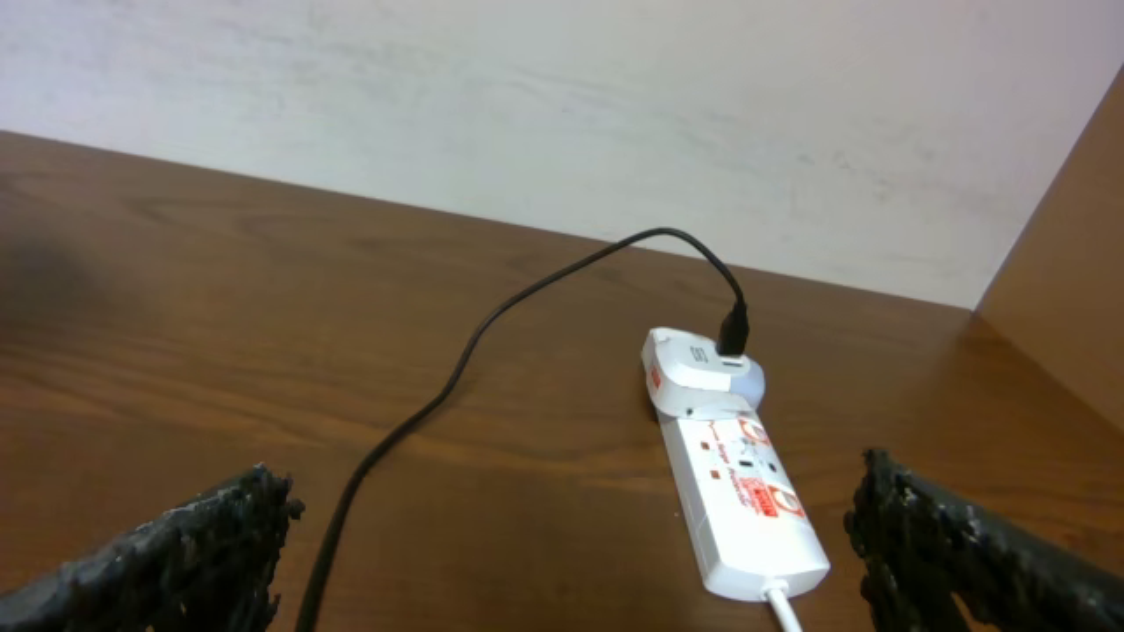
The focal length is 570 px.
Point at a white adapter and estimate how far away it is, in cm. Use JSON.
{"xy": [759, 552], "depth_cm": 27.0}
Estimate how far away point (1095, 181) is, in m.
0.550
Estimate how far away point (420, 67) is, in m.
0.525
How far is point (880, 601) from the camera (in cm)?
8.4
